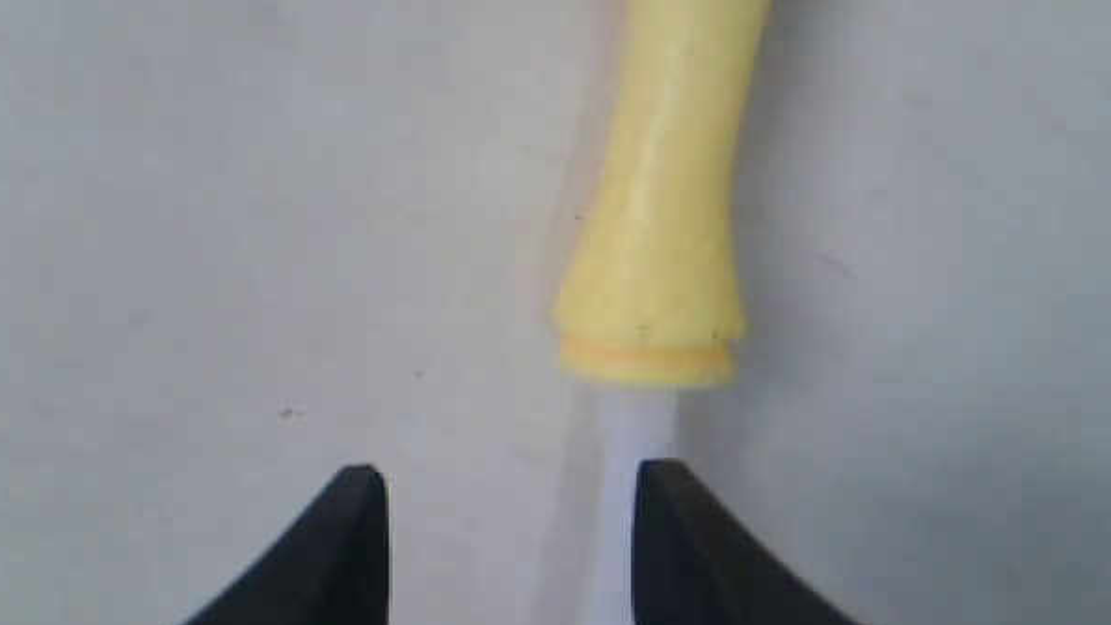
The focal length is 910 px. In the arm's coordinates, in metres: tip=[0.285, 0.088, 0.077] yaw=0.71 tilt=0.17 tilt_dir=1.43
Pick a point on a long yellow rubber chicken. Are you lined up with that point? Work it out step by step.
Long yellow rubber chicken: at (650, 313)
Going straight down, the gripper lands at: (451, 322)
Offset right in the picture ≈ 0.037 m
Offset up in the picture ≈ 0.012 m
Picture right, in the arm's axes = (cos(yaw), sin(yaw)) = (cos(0.71), sin(0.71)) = (0.758, 0.652)
Picture up, in the arm's axes = (-sin(yaw), cos(yaw)) = (-0.652, 0.758)
Move = offset right * picture right + offset up * picture up = 0.037 * (0.758, 0.652) + 0.012 * (-0.652, 0.758) = (0.020, 0.033) m
Goal = tip + move = (0.285, 0.088) + (0.020, 0.033) = (0.305, 0.121) m
Distance to move = sqrt(0.020^2 + 0.033^2) = 0.039 m
Lined up (within 0.02 m)? 0.039 >= 0.02, so no
